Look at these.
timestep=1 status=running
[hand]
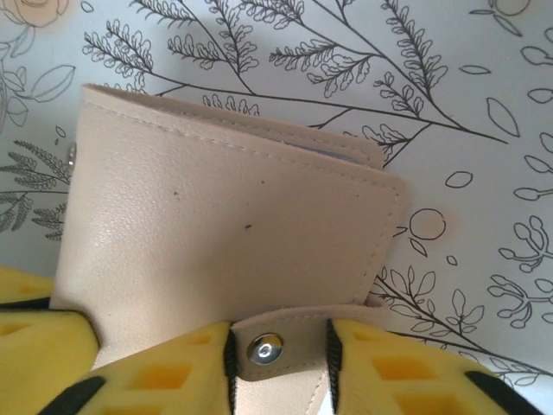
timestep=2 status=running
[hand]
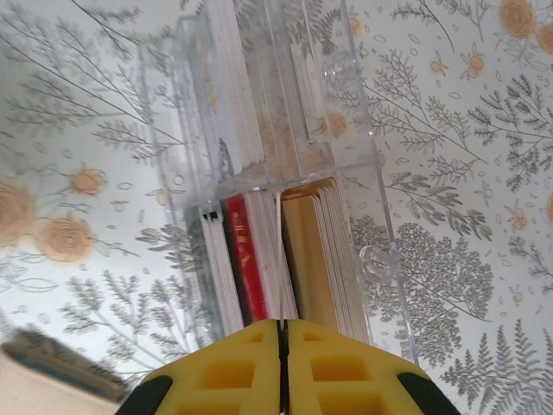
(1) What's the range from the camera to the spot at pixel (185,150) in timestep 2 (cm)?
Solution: Approx. 22.8 cm
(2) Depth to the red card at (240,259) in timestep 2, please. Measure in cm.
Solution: Approx. 18.0 cm
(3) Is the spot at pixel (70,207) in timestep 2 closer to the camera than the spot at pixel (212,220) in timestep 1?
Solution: No
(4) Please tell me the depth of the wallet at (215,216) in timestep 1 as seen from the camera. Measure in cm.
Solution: Approx. 8.0 cm
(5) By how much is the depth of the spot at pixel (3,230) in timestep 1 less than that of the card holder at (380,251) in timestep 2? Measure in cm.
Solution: 13.0 cm
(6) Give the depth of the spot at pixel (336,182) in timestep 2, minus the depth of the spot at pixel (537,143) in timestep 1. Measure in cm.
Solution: 6.8 cm
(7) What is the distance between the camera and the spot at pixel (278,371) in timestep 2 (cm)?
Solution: Approx. 6.4 cm
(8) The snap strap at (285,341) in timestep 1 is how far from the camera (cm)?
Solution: Approx. 8.8 cm
